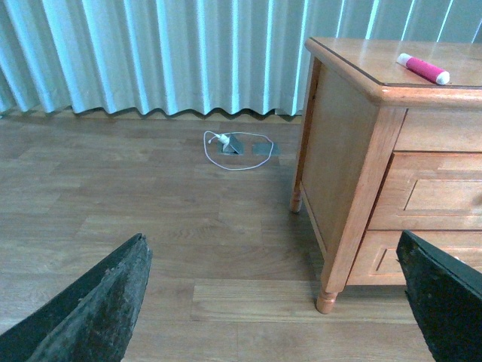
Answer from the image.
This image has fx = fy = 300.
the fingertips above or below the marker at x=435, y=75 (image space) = below
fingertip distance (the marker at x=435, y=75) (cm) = 39.1
